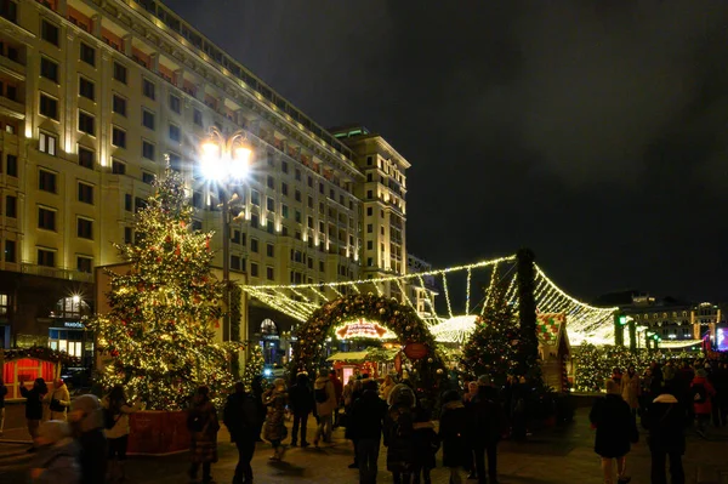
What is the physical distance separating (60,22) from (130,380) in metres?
33.1

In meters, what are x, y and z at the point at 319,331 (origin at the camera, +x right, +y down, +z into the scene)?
(-1.19, 2.41, 19.69)

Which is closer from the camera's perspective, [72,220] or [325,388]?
[325,388]

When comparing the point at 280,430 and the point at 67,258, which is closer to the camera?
the point at 280,430

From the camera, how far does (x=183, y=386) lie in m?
15.1

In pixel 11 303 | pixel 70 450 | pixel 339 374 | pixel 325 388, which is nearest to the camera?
pixel 70 450

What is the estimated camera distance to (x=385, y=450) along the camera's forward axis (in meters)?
14.9

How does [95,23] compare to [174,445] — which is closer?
[174,445]

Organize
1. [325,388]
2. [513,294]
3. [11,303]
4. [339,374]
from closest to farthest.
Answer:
[325,388], [513,294], [339,374], [11,303]

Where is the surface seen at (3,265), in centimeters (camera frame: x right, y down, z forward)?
(-1791, 114, 3641)

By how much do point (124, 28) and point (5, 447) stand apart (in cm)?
3729

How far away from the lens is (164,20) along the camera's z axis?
177ft

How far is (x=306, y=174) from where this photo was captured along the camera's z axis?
248ft

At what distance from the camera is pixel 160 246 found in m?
15.4

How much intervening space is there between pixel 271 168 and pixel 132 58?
71.4ft

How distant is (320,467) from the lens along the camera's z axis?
12695 mm

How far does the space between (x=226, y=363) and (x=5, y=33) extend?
1157 inches

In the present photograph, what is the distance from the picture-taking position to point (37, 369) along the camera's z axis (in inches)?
1100

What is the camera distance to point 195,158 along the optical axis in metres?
55.3

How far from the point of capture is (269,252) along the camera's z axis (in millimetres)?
66312

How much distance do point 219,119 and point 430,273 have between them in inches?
1473

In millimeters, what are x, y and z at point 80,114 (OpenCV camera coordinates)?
(-16566, -7449, 42906)

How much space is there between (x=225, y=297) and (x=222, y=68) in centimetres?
4579
